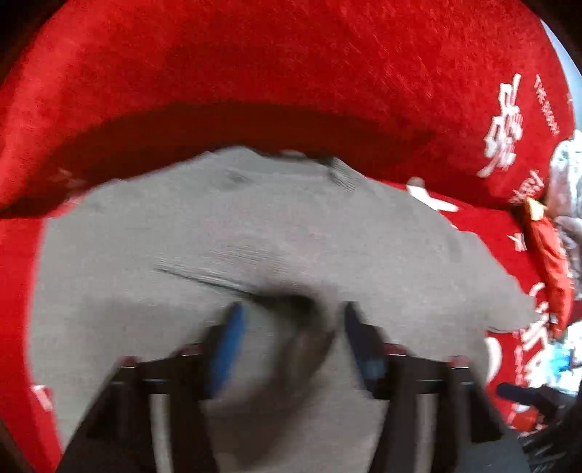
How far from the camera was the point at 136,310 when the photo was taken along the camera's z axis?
112 mm

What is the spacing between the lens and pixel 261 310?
0.14 metres

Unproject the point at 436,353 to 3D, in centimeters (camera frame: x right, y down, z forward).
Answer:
(12.4, 9.0, 14.7)

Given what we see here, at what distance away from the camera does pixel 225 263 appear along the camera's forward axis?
0.14 m

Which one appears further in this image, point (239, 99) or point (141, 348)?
point (239, 99)

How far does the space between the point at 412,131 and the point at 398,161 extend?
0.178 feet

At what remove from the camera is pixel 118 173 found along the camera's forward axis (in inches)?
7.28

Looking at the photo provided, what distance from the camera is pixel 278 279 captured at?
0.463ft

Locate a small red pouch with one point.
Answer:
(553, 262)

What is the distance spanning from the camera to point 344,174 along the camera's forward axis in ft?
0.72

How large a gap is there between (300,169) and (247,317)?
0.15 m

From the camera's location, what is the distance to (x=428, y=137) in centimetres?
19.9

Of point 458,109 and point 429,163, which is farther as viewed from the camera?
point 429,163

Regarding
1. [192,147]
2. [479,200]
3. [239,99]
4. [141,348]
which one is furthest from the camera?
[479,200]

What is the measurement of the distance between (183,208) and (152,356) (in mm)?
111

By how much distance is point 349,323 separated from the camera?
11.2 cm

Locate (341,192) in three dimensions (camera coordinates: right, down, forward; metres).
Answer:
(0.049, -0.053, 0.207)
